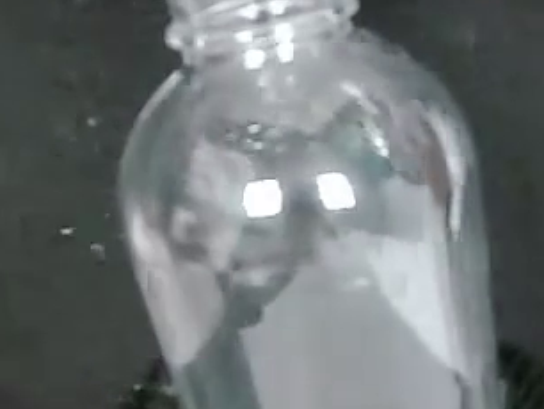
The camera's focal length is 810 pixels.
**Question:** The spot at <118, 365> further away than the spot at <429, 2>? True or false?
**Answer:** True.

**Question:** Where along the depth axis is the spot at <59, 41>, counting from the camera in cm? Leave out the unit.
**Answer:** 13

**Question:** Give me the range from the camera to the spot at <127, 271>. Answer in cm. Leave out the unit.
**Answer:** 14

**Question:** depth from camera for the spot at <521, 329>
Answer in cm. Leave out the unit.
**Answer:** 14

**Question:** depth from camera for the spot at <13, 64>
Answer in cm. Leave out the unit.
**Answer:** 13

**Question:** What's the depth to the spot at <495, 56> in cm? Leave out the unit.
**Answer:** 12

